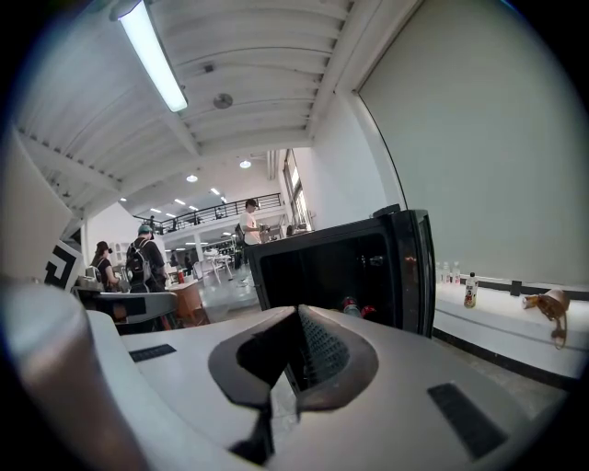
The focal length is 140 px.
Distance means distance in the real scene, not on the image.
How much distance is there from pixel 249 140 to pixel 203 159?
89.9 centimetres

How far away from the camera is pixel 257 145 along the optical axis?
221.1 cm

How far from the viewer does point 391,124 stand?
100.8cm

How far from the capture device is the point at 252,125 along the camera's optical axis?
1.97m

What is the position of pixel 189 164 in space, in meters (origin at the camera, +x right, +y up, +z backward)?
(-1.931, 1.338, -1.982)

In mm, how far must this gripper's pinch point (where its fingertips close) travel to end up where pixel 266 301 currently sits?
351

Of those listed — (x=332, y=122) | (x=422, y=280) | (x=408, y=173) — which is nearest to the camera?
(x=422, y=280)

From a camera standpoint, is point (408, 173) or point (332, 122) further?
point (332, 122)

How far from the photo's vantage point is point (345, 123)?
1394 mm

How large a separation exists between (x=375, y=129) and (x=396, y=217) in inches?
63.44

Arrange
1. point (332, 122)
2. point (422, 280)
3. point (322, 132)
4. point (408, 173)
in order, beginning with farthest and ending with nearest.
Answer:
point (322, 132), point (332, 122), point (408, 173), point (422, 280)

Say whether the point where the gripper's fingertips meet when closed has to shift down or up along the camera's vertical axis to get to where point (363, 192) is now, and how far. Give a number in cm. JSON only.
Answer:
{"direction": "up", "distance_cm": 57.5}

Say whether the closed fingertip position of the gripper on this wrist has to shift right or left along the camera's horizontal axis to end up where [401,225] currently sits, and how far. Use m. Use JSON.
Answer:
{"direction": "right", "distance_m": 0.220}

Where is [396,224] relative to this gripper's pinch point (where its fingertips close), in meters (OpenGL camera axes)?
(0.213, 0.083, -0.146)

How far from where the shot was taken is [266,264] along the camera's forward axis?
0.45 meters

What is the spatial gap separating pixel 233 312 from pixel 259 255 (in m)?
2.19

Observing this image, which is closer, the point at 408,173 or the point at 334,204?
the point at 408,173

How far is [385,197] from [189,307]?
9.364ft

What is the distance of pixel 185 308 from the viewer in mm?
1612

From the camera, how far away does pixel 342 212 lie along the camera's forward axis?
79.33 inches

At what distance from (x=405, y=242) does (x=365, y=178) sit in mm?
1414

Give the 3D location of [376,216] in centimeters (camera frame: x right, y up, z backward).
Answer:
(19.5, 5.3, -31.0)

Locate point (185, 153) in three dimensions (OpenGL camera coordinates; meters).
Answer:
(-2.025, 1.559, -1.921)

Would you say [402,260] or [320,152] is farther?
[320,152]

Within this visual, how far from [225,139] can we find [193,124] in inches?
25.21

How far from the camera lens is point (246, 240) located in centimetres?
248.9

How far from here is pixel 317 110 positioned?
175.7 cm
